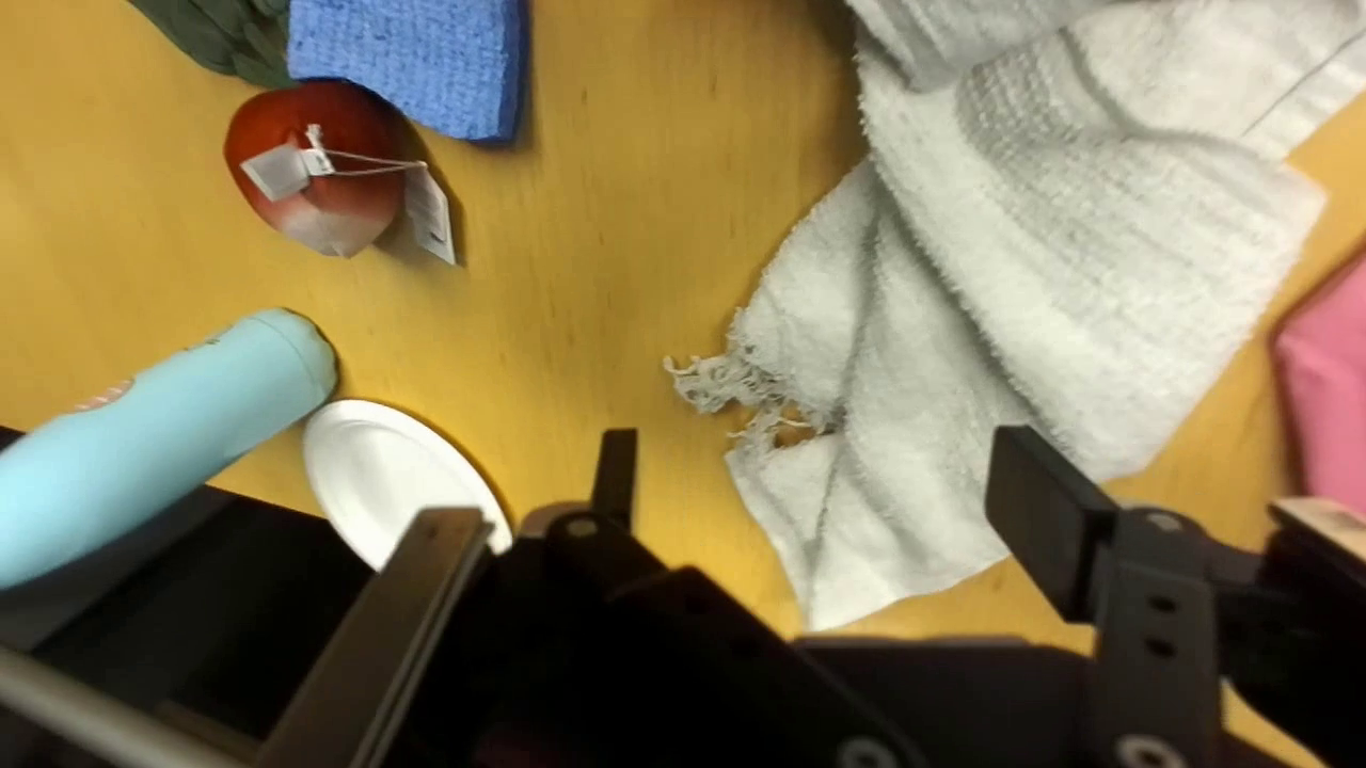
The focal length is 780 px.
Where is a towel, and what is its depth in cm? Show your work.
Pixel: (1027, 275)
Edge pixels: (836, 188), (1215, 379)
Size in pixels = √((1215 - 836)² + (379 - 188)²) = 424 px
True size ≈ 14.5 cm
Distance = focal length × true size / size in pixels = 780 × 14.5 / 424 = 26.7 cm
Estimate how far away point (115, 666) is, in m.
0.915
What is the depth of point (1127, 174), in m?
0.237
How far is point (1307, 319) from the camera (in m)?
0.264
